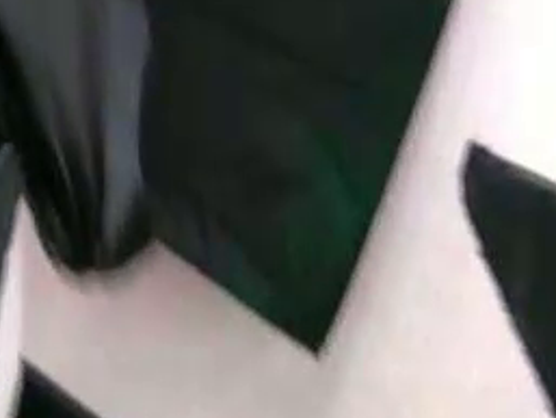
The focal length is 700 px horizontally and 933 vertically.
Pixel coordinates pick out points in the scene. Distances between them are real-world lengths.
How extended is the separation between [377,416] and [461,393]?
5.3cm

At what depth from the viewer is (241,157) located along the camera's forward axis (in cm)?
40.1

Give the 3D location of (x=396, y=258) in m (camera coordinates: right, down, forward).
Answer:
(0.067, 0.021, 0.425)

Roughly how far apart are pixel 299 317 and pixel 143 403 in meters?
0.168

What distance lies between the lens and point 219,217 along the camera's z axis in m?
0.413

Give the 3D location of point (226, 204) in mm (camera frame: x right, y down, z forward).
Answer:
(-32, -2, 410)

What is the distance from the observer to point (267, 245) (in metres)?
0.408

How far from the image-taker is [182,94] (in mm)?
402

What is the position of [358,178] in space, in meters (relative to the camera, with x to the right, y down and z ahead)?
(0.041, -0.012, 0.386)

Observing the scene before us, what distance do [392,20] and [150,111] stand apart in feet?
0.470

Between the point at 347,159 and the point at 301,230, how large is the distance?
1.59 inches

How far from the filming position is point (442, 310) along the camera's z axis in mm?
423

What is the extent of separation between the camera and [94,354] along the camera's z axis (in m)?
0.519

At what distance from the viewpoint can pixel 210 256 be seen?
420mm

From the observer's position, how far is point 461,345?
0.425 metres

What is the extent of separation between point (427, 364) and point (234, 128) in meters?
0.156

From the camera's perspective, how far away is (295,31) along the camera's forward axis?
1.235 feet
